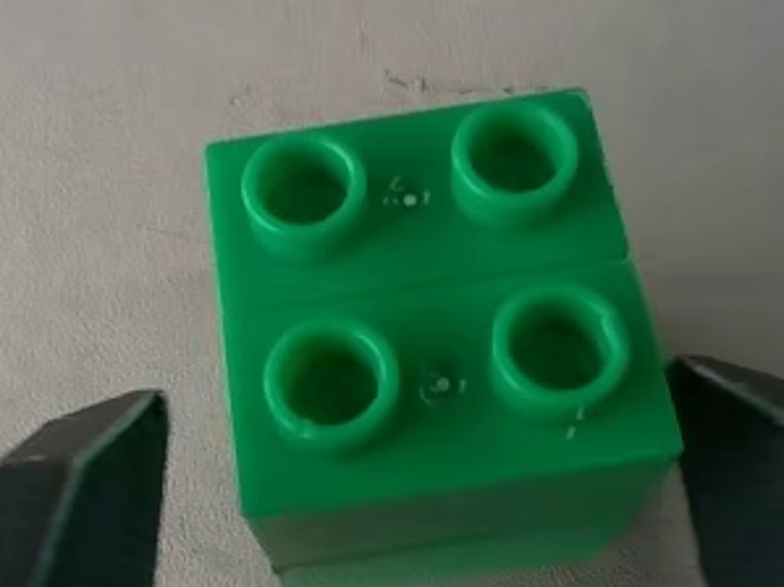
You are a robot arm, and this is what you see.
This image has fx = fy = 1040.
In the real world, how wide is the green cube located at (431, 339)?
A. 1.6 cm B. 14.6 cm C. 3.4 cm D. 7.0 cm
C
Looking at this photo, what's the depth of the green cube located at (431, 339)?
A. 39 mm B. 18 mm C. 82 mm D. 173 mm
C
